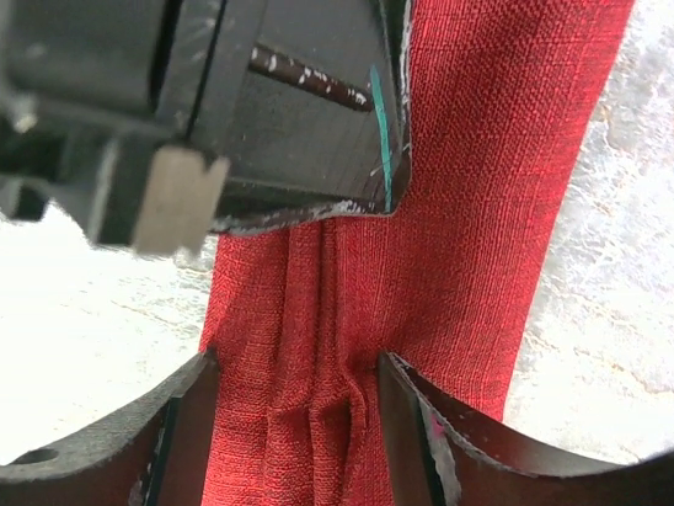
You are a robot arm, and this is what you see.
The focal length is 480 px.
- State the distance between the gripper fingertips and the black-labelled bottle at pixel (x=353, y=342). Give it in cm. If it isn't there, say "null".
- null
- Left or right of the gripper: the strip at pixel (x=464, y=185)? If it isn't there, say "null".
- right
